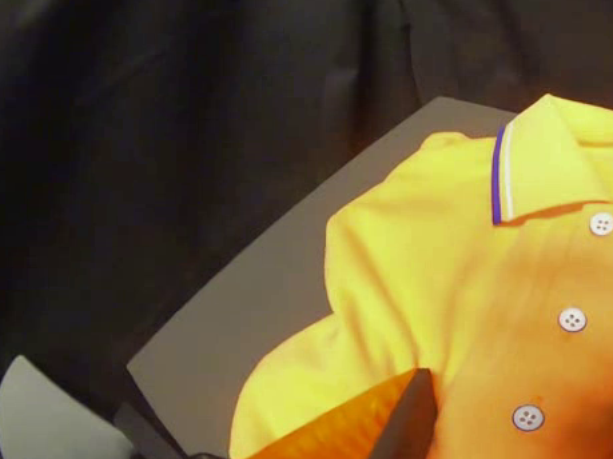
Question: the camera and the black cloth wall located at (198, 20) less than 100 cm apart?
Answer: Yep

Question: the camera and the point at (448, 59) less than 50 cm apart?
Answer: Nope

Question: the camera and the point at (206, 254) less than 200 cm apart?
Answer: Yep

